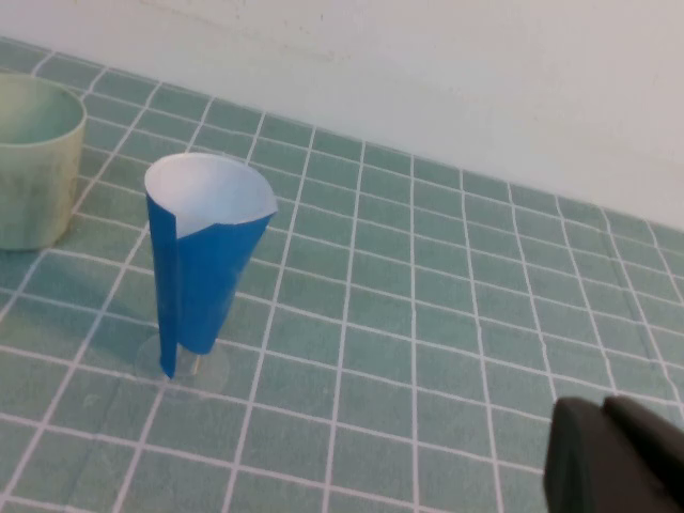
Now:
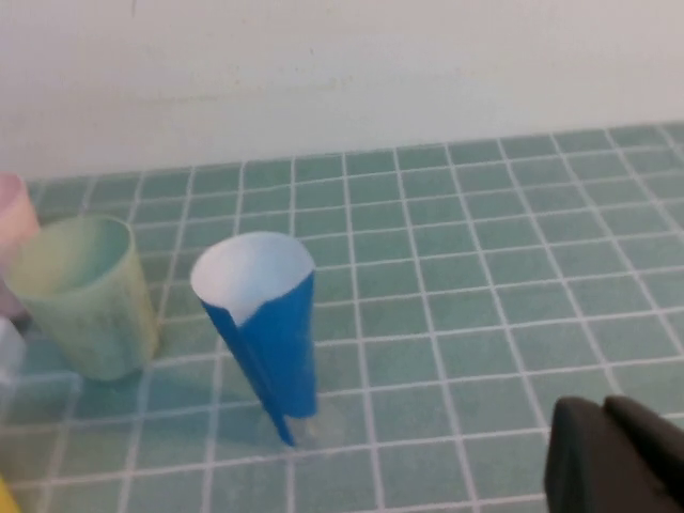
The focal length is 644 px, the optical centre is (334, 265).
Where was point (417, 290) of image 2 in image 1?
[344, 278]
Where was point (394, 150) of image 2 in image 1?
[364, 143]
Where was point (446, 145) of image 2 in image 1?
[412, 157]
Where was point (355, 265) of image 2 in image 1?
[292, 234]
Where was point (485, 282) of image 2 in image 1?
[408, 294]
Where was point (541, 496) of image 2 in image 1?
[394, 502]
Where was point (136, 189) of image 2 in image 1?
[93, 80]
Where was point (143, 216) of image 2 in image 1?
[91, 108]
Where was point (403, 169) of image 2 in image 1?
[366, 163]
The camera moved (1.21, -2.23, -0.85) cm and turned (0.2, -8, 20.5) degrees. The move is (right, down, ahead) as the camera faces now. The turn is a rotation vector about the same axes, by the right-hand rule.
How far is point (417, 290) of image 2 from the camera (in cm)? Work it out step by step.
Match in image 1: (344, 278)
Lens distortion: small
Without the rotation = (344, 278) rotated by (-0.2, 8, -20.5) degrees = (437, 260)
Disparity in y = 260 - 290 = -30 px
Pixels from centre = 260 - 265 = -5 px
Depth = (focal length · move down - pixels from centre · move ahead) / disparity = (644 · (-2.23) - (-5) · (-0.85)) / (-30) = (-1436.12 - 4.25) / (-30) = -1440.37 / (-30) = 48.0 cm
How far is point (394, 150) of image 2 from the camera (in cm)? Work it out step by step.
Match in image 1: (364, 143)
Lens distortion: small
Without the rotation = (364, 143) rotated by (-0.2, 8, -20.5) degrees = (408, 125)
Disparity in y = 125 - 150 = -25 px
Pixels from centre = 125 - 265 = -140 px
Depth = (focal length · move down - pixels from centre · move ahead) / disparity = (644 · (-2.23) - (-140) · (-0.85)) / (-25) = (-1436.12 - 119) / (-25) = -1555.12 / (-25) = 62.2 cm
